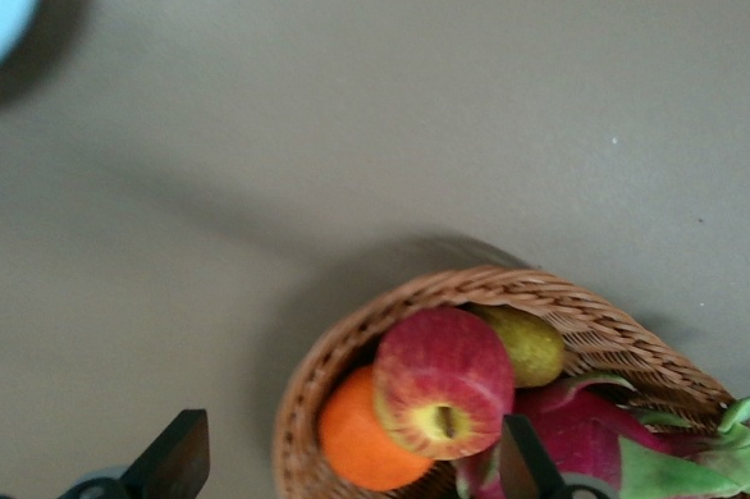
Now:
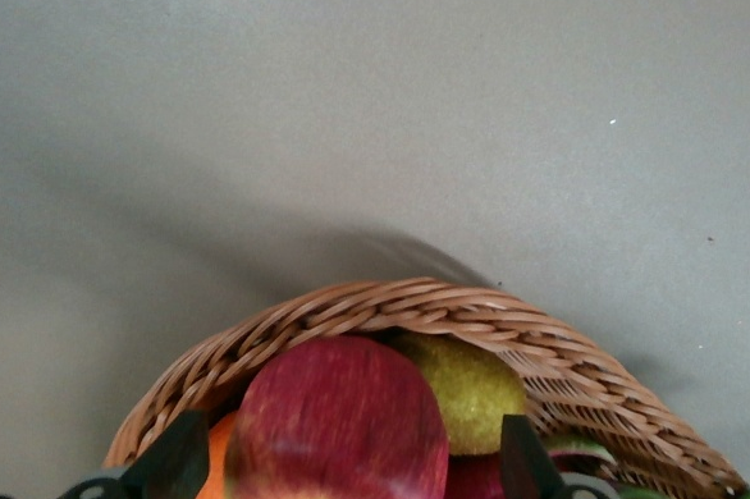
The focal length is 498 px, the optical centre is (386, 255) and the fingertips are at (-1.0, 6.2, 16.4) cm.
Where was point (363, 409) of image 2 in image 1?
[460, 345]
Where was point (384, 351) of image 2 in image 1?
[466, 314]
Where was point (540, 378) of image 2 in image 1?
[574, 332]
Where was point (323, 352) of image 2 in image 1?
[429, 317]
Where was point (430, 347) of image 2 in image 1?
[494, 313]
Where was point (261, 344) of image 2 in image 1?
[382, 318]
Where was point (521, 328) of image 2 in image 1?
[556, 295]
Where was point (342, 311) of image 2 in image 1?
[434, 293]
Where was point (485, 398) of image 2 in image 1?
[534, 345]
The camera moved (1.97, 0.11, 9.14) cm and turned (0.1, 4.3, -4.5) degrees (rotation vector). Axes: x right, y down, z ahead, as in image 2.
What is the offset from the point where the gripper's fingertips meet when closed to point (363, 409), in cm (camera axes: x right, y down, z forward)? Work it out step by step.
In image 1: (460, 345)
Lens distortion: small
Corrected for the turn = (460, 345) rotated by (-0.1, -4.3, 4.5) degrees = (415, 349)
Disparity in y = 349 − 409 = -60 px
Pixels from centre = 349 − 255 = 94 px
Depth = (focal length × move down − pixels from centre × move ahead) / disparity = (498 × 0.11 − 94 × 9.14) / (-60) = (54.78 − 859.16) / (-60) = -804.38 / (-60) = 13.4 cm
Right of the camera = (x − centre x) × depth / focal length = (363 − 386) × 13.4 / 498 = -0.6 cm
Down from the camera = (y − centre y) × depth / focal length = (409 − 255) × 13.4 / 498 = 4.1 cm
From the fingertips = (right, down, depth) − fingertips = (-0.6, 4.1, 13.4) − (-1.0, 6.2, 16.4) = (0.4, -2.1, -3.0) cm
Would the fingertips close on that exact spot? no
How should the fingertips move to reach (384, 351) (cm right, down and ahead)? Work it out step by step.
In image 1: (466, 314)
Lens distortion: small
Corrected for the turn = (466, 314) rotated by (-0.1, -4.3, 4.5) degrees = (423, 319)
Disparity in x = 423 − 384 = 39 px
Pixels from centre = 423 − 386 = 37 px
Depth = (focal length × move right − pixels from centre × move ahead) / disparity = (498 × 1.97 − 37 × 9.14) / 39 = (981.06 − 338.18) / 39 = 642.88 / 39 = 16.5 cm
Right of the camera = (x − centre x) × depth / focal length = (384 − 386) × 16.5 / 498 = -0.1 cm
Down from the camera = (y − centre y) × depth / focal length = (351 − 255) × 16.5 / 498 = 3.2 cm
From the fingertips = (right, down, depth) − fingertips = (-0.1, 3.2, 16.5) − (-1.0, 6.2, 16.4) = (0.9, -3.0, 0.1) cm
Would the fingertips close on that exact spot? no
